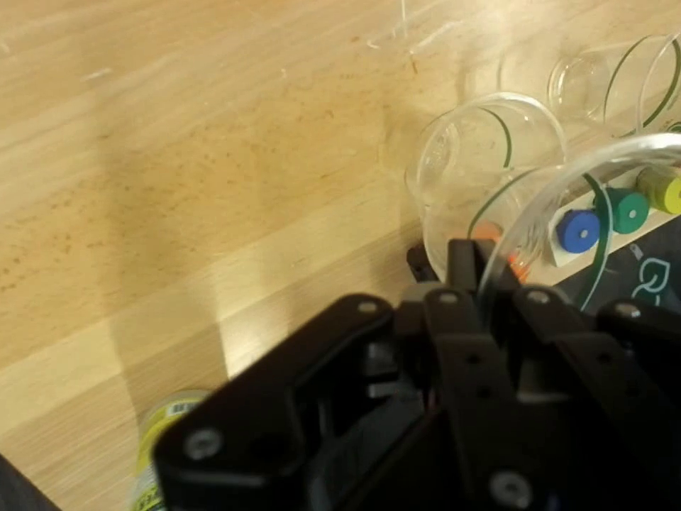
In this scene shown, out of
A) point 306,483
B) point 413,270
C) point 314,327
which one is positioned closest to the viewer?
point 306,483

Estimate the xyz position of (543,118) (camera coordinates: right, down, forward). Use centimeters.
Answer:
(15.4, -10.4, 38.2)

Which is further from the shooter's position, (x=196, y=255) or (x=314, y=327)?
(x=196, y=255)

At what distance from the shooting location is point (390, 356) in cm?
11.7

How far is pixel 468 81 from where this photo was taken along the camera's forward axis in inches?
14.11

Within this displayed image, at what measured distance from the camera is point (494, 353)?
9.6 centimetres

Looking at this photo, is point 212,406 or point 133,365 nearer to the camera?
point 212,406

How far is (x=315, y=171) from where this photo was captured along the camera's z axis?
13.99 inches

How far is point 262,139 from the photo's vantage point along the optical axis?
0.342 metres

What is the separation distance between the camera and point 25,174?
1.076 feet

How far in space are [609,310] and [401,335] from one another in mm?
49

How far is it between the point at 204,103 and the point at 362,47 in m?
0.106

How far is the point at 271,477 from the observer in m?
0.086

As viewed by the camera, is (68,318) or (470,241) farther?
(68,318)

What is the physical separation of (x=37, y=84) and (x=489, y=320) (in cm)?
30.1

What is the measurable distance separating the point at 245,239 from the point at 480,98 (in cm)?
19.3

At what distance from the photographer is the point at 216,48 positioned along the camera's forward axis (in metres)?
0.324

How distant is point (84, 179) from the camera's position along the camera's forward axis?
0.332 meters

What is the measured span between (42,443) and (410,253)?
0.291 meters

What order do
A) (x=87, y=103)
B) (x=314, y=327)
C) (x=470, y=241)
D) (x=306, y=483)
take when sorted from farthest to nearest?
1. (x=87, y=103)
2. (x=470, y=241)
3. (x=314, y=327)
4. (x=306, y=483)

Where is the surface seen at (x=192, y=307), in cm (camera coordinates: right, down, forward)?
(-10.0, 3.6, 36.7)

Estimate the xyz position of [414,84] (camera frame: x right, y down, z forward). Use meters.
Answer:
(0.051, -0.116, 0.352)

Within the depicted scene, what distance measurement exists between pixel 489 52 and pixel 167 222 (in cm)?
24.6
